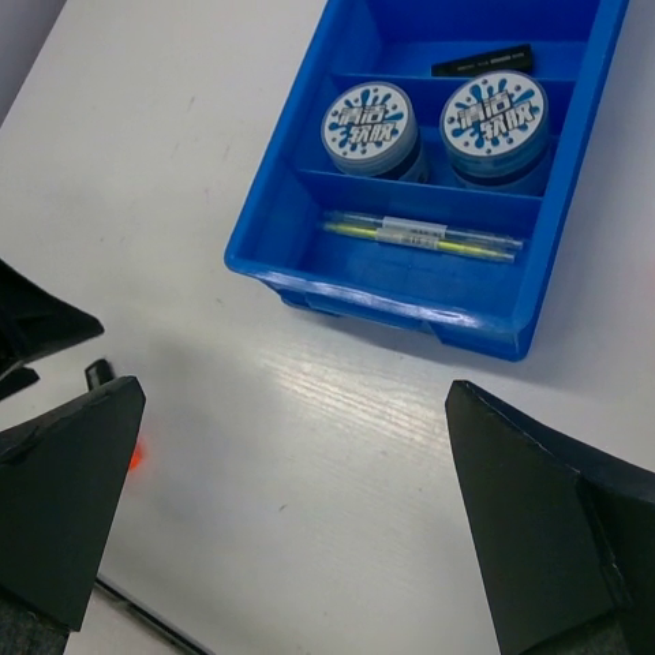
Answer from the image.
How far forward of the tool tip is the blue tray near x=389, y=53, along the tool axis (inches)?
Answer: 15.5
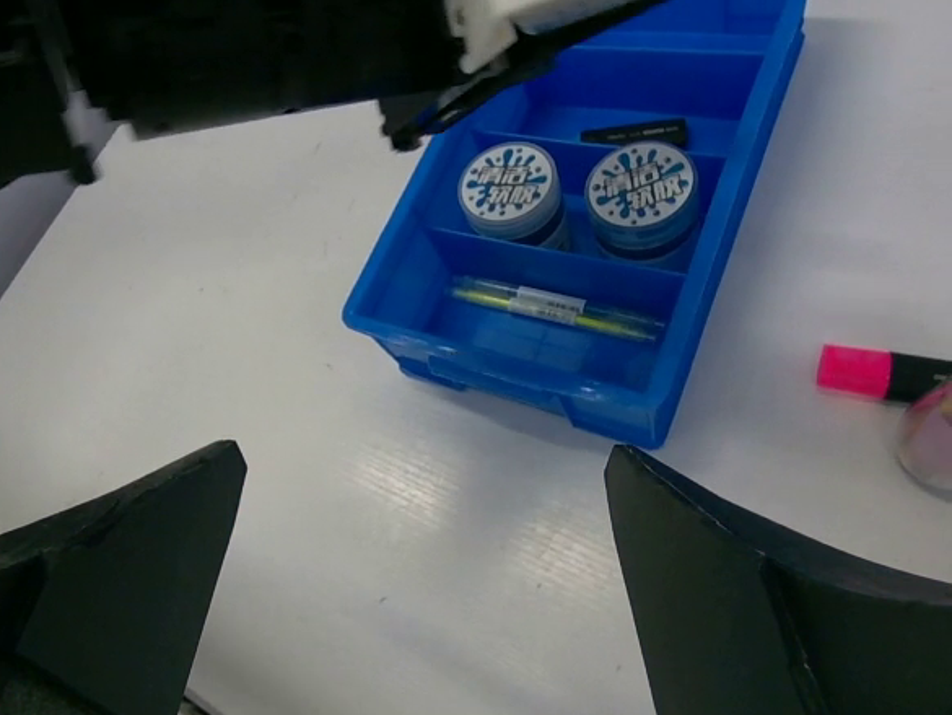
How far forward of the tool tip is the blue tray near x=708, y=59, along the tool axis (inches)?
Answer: 13.5
